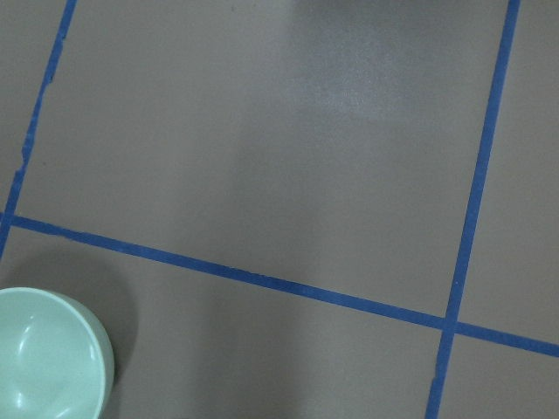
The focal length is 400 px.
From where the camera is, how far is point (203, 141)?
366 millimetres

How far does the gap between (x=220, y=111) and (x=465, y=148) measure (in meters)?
0.220

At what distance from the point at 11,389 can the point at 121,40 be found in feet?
1.075

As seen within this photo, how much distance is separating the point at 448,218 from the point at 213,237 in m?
0.204

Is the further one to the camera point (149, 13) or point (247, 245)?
point (149, 13)

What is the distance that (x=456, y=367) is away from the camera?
0.335 meters

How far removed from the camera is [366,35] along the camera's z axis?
1.202ft

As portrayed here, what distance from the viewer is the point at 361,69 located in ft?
1.193

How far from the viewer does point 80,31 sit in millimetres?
383

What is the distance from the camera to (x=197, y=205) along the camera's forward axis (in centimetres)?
36.1

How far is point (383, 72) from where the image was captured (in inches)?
14.26

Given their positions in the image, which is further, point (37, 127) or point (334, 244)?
point (37, 127)

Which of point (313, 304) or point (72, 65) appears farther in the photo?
point (72, 65)

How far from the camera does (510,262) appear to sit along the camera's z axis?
13.40 inches

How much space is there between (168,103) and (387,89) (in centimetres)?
19.9

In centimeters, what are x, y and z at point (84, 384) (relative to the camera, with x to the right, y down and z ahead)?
(-16.9, 15.2, 34.6)

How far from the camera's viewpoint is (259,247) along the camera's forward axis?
1.161ft

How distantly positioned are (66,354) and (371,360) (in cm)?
26.2

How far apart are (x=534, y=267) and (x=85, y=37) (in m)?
0.455

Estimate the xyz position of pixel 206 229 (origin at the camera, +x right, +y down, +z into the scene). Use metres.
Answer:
(-0.066, 0.019, 0.358)

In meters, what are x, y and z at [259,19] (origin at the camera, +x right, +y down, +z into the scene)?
(-0.019, -0.175, 0.374)
